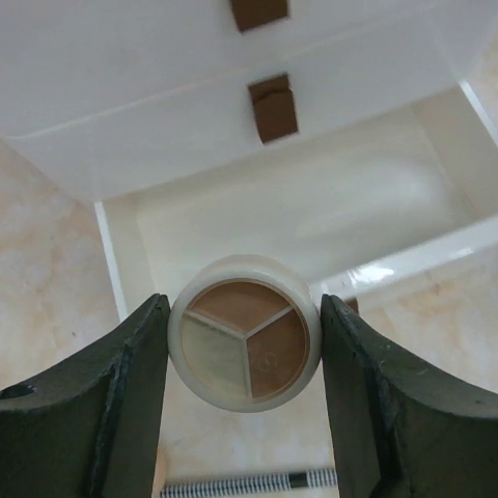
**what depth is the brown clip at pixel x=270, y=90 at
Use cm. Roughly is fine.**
About 22 cm.

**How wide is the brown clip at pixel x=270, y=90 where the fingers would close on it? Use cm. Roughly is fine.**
I'd estimate 2 cm.

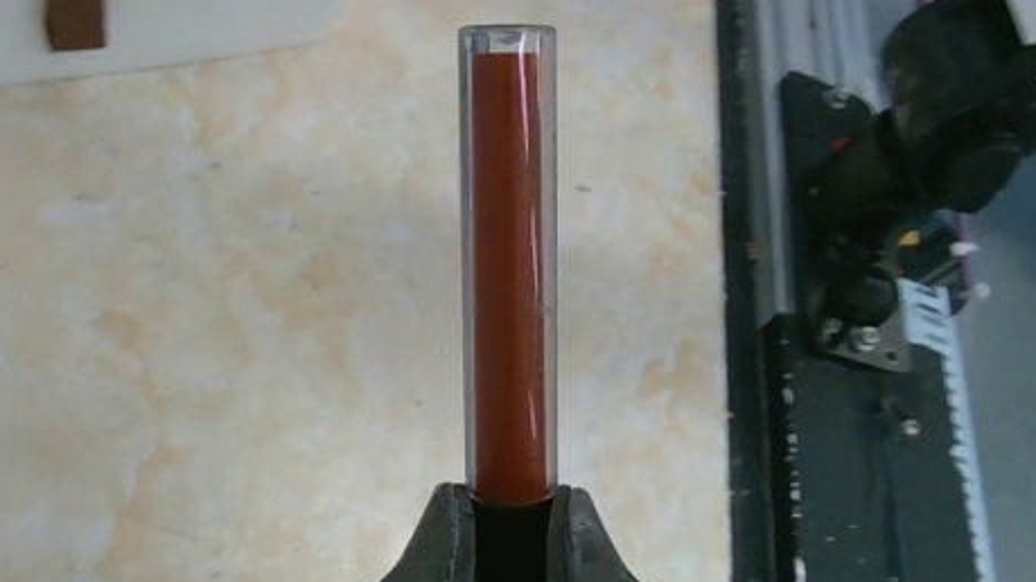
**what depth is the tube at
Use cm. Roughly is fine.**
About 13 cm.

